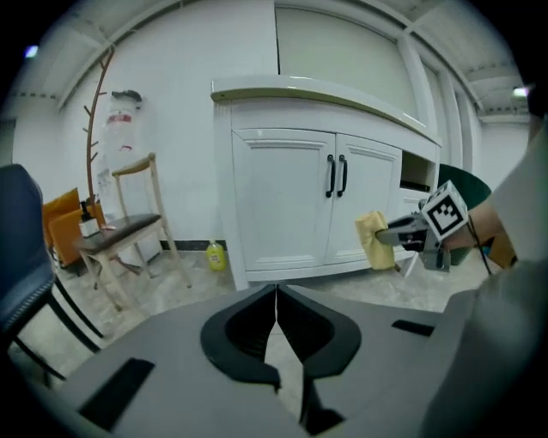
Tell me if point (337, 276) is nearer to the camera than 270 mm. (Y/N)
N
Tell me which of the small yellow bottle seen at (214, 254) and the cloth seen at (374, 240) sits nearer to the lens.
The cloth
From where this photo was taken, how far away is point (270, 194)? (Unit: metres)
0.366 m
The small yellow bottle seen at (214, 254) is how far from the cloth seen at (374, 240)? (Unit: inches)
29.6 in
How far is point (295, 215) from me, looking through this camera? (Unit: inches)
15.3 in
